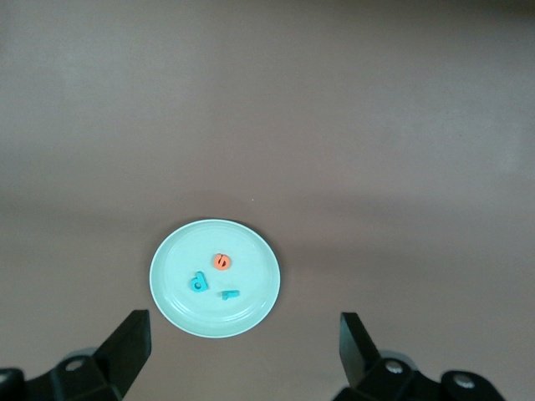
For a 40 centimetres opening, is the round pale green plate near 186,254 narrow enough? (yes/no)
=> Yes.
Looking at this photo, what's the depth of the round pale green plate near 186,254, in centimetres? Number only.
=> 50.2
